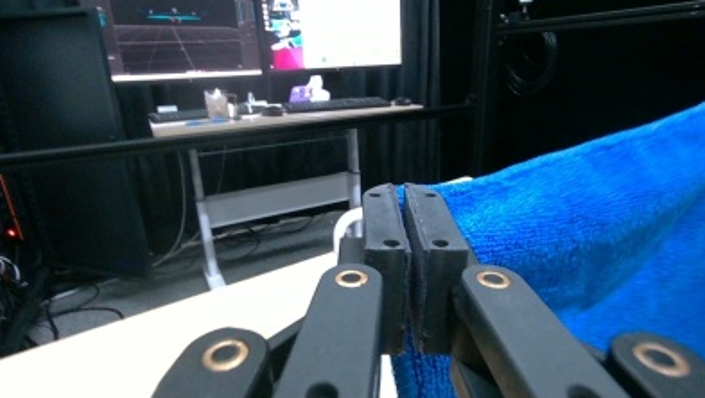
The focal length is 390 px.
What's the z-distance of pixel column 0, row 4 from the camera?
About 155 cm.
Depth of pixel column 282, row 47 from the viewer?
About 167 cm.
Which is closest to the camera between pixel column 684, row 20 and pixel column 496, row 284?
Pixel column 496, row 284.
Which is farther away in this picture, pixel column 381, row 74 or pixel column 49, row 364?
Pixel column 381, row 74.
